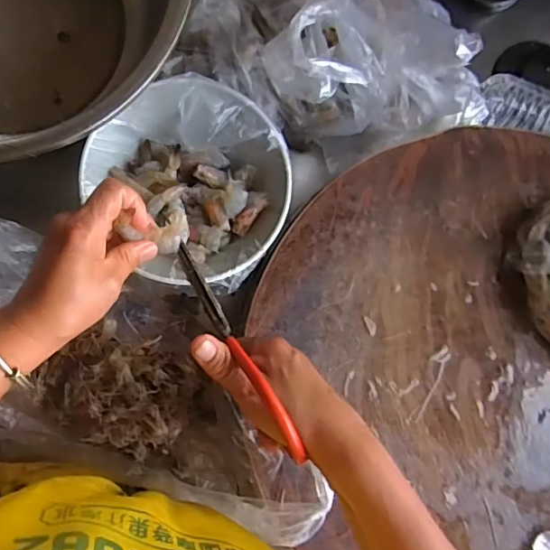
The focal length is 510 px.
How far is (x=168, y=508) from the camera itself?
324 mm

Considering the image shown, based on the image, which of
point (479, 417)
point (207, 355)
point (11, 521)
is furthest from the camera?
point (479, 417)

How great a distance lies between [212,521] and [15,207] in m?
0.375

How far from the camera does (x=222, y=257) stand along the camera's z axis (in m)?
0.462

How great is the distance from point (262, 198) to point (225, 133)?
0.069 meters

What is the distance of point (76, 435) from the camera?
0.438 meters

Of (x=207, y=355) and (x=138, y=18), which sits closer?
(x=207, y=355)

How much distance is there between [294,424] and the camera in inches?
13.40

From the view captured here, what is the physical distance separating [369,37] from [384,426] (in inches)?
13.50

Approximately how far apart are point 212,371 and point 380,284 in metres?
0.199

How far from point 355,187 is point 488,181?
0.407 ft

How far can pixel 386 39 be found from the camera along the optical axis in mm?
472

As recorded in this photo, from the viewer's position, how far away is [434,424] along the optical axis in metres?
0.492

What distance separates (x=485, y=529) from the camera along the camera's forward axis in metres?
0.493

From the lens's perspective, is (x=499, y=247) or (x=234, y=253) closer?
(x=234, y=253)

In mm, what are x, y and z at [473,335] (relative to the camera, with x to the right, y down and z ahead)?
(168, 53, 507)

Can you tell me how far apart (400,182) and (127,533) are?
0.372 meters

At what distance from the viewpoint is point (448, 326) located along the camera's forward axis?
19.83 inches

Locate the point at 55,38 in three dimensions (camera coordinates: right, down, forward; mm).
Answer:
(-238, -257, 505)

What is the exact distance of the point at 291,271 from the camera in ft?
1.526

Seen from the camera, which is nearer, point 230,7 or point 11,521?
point 11,521

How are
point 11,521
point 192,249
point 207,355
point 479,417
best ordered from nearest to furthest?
point 11,521 → point 207,355 → point 192,249 → point 479,417

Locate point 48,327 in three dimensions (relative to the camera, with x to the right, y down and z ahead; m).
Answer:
(-0.146, 0.034, 0.304)
